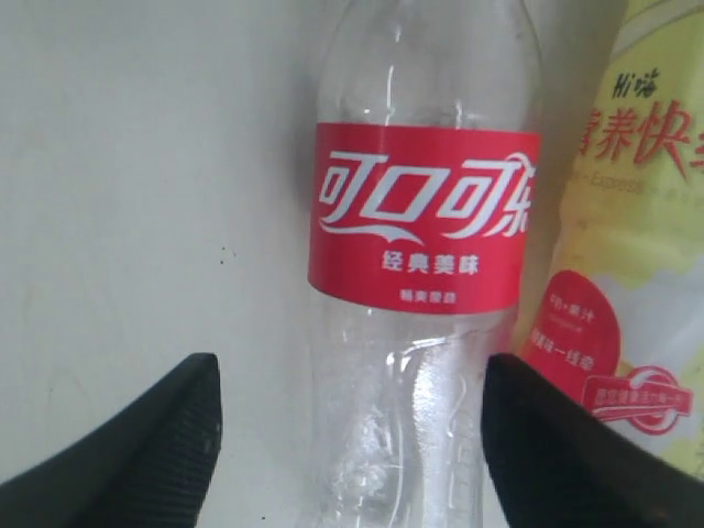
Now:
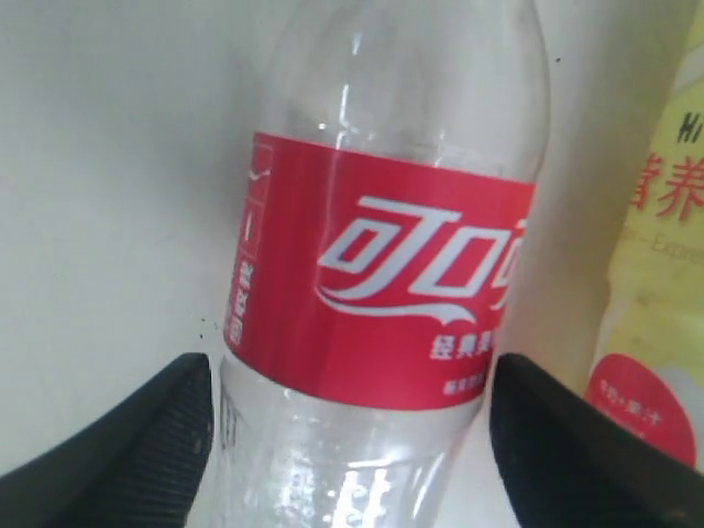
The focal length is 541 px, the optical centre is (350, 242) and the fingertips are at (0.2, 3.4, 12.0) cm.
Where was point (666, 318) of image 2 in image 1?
[599, 237]
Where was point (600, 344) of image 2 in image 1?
[552, 266]
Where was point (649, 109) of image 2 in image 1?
[593, 74]
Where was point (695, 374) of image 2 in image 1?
[622, 278]
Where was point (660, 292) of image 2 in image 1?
[596, 216]
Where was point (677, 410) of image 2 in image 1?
[607, 308]
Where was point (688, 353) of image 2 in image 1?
[616, 263]
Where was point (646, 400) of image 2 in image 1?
[583, 303]
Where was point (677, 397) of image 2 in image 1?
[607, 298]
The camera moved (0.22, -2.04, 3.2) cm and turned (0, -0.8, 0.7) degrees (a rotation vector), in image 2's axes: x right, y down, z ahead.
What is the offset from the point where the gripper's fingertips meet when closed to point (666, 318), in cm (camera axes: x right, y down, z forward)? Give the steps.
Match in image 1: (599, 237)
Lens distortion: small
Corrected for the turn = (599, 237) rotated by (0, 0.8, -0.7) degrees = (608, 234)
Shift in y = 234 - 318 = -84 px
Pixels from centre = 234 - 242 = -8 px
Depth = (focal length * move down - pixels from centre * move ahead) / shift = (541 * (-2.04) - (-8) * 3.2) / (-84) = (-1103.64 - (-25.6)) / (-84) = -1078.04 / (-84) = 12.8 cm
Right of the camera = (x - centre x) * depth / focal length = (666 - 350) * 12.8 / 541 = 7.5 cm
Down from the camera = (y - centre y) * depth / focal length = (318 - 242) * 12.8 / 541 = 1.8 cm
From the fingertips = (right, down, depth) - fingertips = (7.5, 1.8, 12.8) - (0.2, 3.4, 12.0) = (7.3, -1.6, 0.8) cm
Between the fingers? no
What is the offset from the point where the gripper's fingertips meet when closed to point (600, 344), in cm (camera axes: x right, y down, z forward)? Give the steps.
Match in image 1: (552, 266)
Lens distortion: small
Corrected for the turn = (552, 266) rotated by (0, 0.8, -0.7) degrees = (561, 264)
Shift in y = 264 - 344 = -80 px
Pixels from centre = 264 - 242 = 22 px
Depth = (focal length * move down - pixels from centre * move ahead) / shift = (541 * (-2.04) - 22 * 3.2) / (-80) = (-1103.64 - 70.4) / (-80) = -1174.04 / (-80) = 14.7 cm
Right of the camera = (x - centre x) * depth / focal length = (600 - 350) * 14.7 / 541 = 6.8 cm
Down from the camera = (y - centre y) * depth / focal length = (344 - 242) * 14.7 / 541 = 2.8 cm
From the fingertips = (right, down, depth) - fingertips = (6.8, 2.8, 14.7) - (0.2, 3.4, 12.0) = (6.6, -0.6, 2.7) cm
Between the fingers? no
